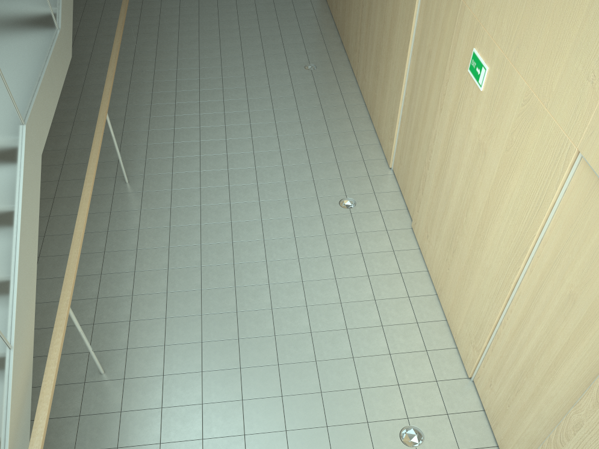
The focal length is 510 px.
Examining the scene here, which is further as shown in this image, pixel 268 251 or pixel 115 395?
pixel 268 251

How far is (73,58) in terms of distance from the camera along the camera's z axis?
8.67 meters

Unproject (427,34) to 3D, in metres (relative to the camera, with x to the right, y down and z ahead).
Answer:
(1.13, -1.61, 5.22)

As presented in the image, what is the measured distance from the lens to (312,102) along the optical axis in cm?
767

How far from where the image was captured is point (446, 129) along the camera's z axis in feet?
15.2

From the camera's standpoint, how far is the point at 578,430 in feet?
8.56

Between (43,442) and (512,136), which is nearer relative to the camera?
(43,442)

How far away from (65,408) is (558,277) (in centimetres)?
365

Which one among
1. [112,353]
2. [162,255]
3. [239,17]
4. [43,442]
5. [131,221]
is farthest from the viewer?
[239,17]

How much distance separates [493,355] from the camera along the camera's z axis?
3.72 metres

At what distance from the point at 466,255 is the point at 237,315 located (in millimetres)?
2032

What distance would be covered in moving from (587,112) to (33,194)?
3.37 m

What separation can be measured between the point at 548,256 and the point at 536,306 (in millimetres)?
324

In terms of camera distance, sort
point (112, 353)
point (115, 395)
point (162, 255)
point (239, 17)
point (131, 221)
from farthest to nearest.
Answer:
point (239, 17), point (131, 221), point (162, 255), point (112, 353), point (115, 395)

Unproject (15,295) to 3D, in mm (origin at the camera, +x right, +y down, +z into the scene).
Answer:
(-1722, 421, 3113)

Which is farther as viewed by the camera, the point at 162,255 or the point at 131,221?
the point at 131,221

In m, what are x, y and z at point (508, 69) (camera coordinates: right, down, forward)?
(1.30, -0.92, 3.60)

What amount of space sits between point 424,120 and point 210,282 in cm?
252

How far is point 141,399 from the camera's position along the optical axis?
3.92 metres

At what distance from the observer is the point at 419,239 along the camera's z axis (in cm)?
536

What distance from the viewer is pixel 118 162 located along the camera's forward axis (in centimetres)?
656

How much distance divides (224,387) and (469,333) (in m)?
2.05

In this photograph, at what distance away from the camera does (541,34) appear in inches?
127
